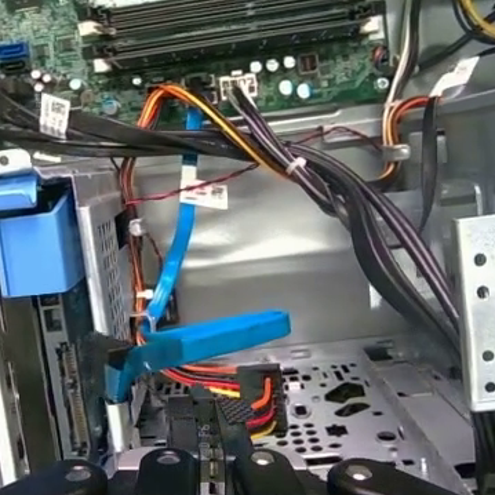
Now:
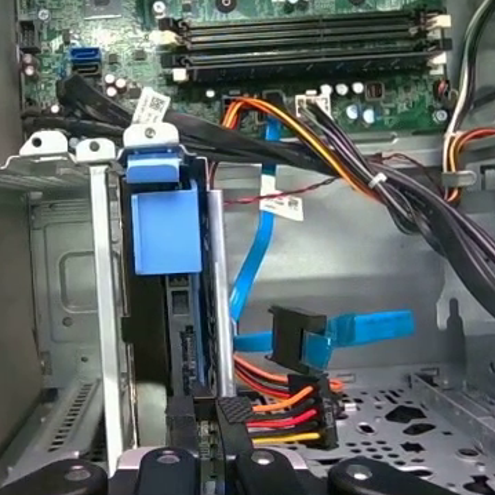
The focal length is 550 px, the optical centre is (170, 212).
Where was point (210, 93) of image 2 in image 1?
[136, 80]
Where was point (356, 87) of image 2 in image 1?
[287, 62]
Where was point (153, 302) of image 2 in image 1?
[27, 321]
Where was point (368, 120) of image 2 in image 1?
[303, 95]
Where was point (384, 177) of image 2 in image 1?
[302, 161]
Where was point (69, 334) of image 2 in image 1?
hidden
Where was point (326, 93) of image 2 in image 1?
[254, 71]
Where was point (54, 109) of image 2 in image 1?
out of view
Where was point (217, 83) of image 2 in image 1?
[145, 68]
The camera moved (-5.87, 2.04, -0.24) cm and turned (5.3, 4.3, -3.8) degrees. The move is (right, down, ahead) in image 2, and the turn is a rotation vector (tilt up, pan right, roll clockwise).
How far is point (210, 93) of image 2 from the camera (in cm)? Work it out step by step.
In image 1: (136, 80)
Lens distortion: small
With the camera's turn undone = (136, 80) rotated by (-5.3, -4.3, 3.8) degrees = (102, 129)
Shift in x = 102 - 210 = -108 px
Pixels from centre = 102 - 170 = -68 px
Depth = (focal length * move right - pixels from centre * move ahead) / shift = (550 * (-5.87) - (-68) * (-0.24)) / (-108) = (-3228.5 - 16.32) / (-108) = -3244.82 / (-108) = 30.0 cm
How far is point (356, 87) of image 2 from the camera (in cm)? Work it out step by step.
In image 1: (287, 62)
Lens distortion: small
With the camera's turn undone = (287, 62) rotated by (-5.3, -4.3, 3.8) degrees = (250, 123)
Shift in x = 250 - 356 = -106 px
Pixels from centre = 250 - 170 = 80 px
Depth = (focal length * move right - pixels from centre * move ahead) / shift = (550 * (-5.87) - 80 * (-0.24)) / (-106) = (-3228.5 - (-19.2)) / (-106) = -3209.3 / (-106) = 30.3 cm
